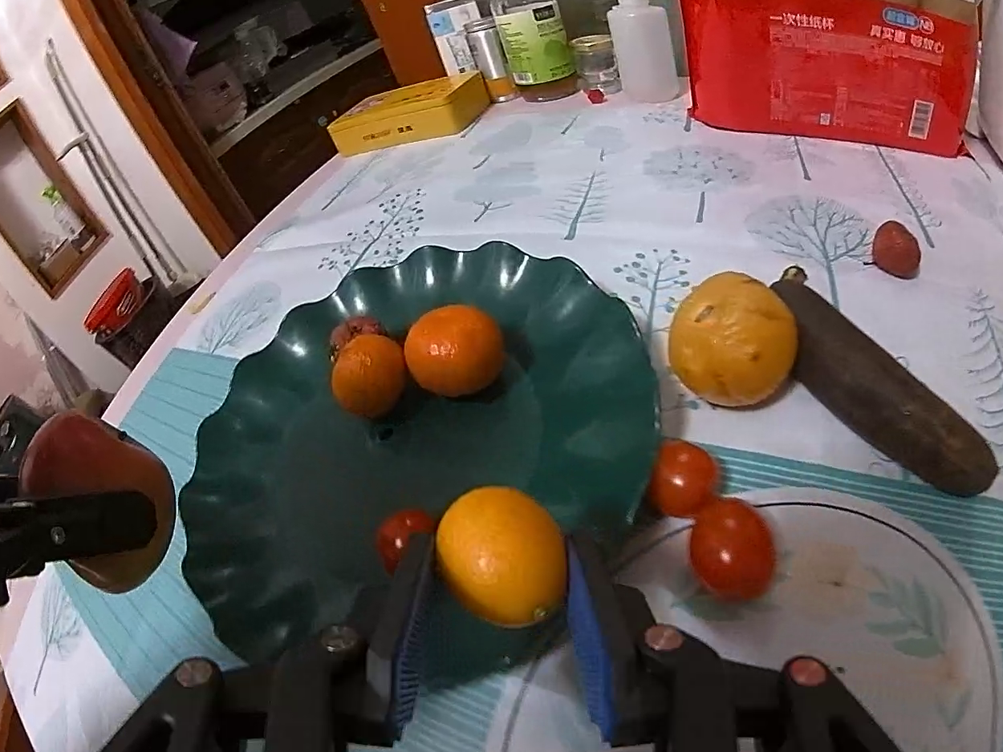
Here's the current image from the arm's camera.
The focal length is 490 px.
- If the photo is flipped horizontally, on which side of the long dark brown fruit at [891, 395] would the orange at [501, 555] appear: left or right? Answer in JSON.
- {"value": "right"}
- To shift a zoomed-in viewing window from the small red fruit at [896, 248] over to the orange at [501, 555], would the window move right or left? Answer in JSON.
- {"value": "left"}
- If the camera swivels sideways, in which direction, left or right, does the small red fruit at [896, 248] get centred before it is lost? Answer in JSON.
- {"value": "right"}
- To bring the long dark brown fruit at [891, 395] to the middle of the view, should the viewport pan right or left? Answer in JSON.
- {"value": "right"}
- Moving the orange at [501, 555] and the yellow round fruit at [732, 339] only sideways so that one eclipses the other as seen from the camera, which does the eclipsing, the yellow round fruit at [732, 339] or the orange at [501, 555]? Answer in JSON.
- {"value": "the orange"}
